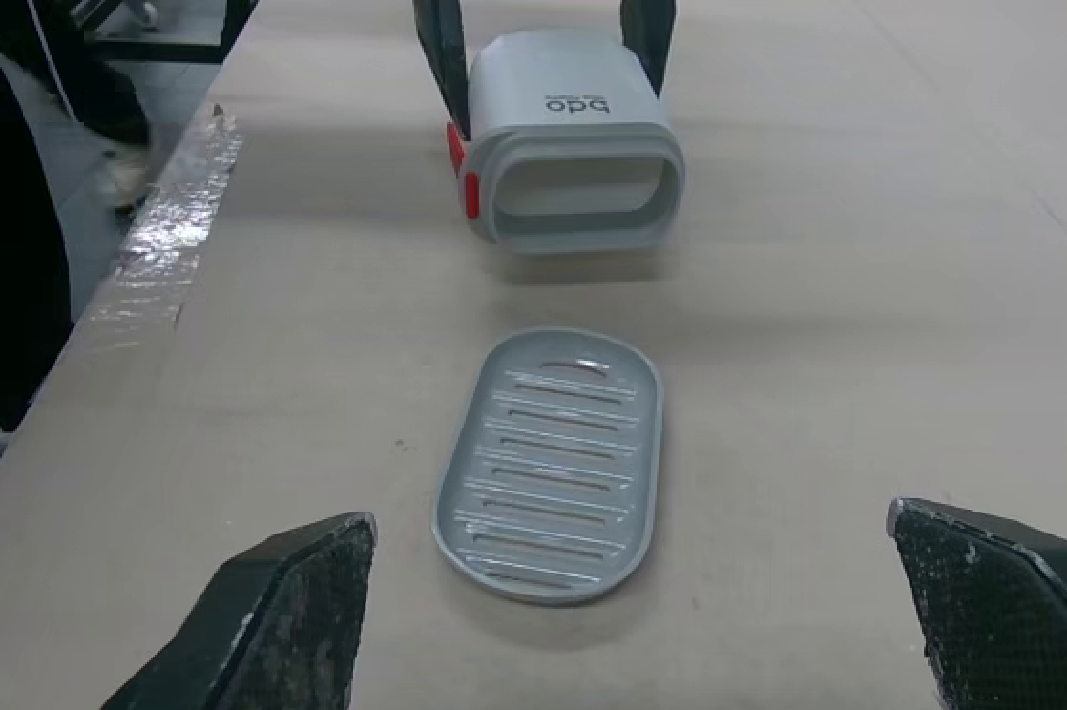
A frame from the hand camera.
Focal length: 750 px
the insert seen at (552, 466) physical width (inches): 2
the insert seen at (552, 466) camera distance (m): 0.20
